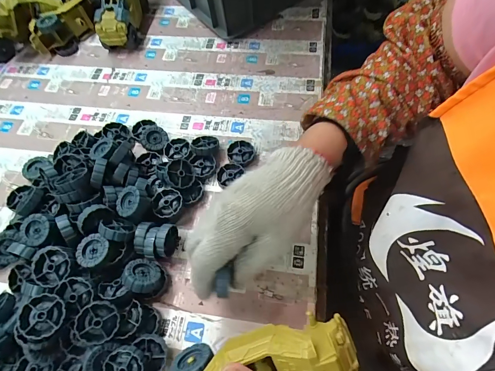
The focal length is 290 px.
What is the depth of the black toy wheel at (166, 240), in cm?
35.5
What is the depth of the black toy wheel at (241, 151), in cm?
42.0
